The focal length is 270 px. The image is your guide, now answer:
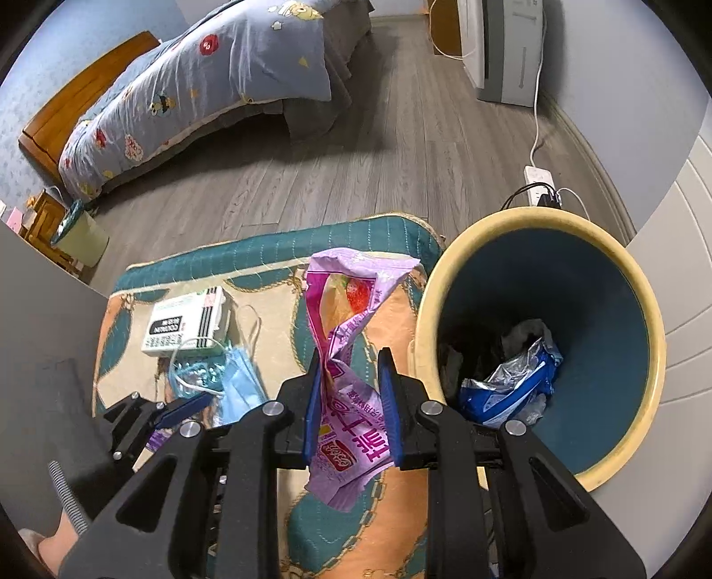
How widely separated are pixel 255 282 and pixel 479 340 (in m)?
0.301

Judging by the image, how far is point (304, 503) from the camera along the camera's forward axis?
17.6 centimetres

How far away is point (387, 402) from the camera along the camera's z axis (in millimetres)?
87

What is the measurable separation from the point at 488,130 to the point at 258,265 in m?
0.798

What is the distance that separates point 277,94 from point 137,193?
3.282 ft

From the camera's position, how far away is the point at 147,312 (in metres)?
0.314

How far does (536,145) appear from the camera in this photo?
599mm

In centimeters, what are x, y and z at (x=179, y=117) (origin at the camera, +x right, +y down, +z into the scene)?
(-62.4, -62.5, 68.6)

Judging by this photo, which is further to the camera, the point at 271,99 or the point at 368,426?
the point at 271,99

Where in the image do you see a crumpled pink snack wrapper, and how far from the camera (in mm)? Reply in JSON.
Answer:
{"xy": [358, 422], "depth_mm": 103}

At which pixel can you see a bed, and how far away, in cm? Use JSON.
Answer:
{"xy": [214, 76], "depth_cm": 55.5}

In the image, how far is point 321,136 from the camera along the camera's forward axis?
789 mm

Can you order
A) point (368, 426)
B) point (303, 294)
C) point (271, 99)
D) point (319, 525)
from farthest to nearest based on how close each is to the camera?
point (271, 99) > point (303, 294) > point (319, 525) > point (368, 426)

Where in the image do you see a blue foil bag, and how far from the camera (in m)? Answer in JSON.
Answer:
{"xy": [512, 383], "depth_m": 0.291}

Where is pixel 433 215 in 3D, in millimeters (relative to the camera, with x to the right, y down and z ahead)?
(175, -165, 563)

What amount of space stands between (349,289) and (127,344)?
0.404 m

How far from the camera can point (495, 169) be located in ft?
1.928

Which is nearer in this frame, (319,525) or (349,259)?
(349,259)

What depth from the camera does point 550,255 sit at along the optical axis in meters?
0.234

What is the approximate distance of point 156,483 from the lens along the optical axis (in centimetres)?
4.3

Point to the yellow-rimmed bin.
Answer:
(641, 312)
